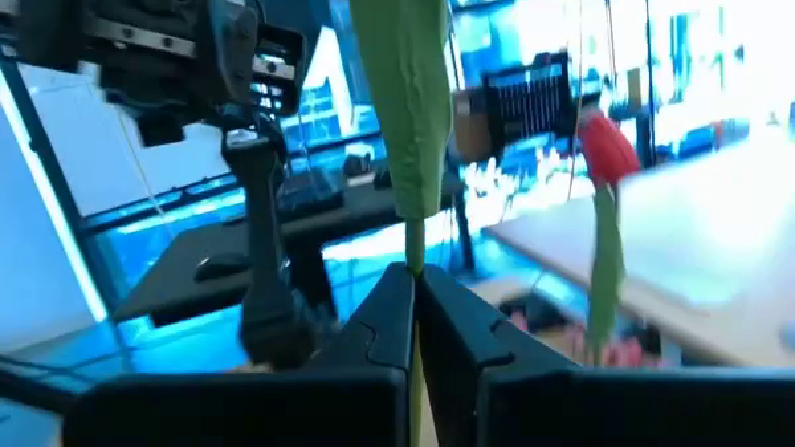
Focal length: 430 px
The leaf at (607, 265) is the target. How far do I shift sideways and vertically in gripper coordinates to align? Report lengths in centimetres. Move the gripper 12.9 cm right and 6.9 cm down.
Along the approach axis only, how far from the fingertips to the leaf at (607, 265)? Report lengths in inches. 5.5 in.
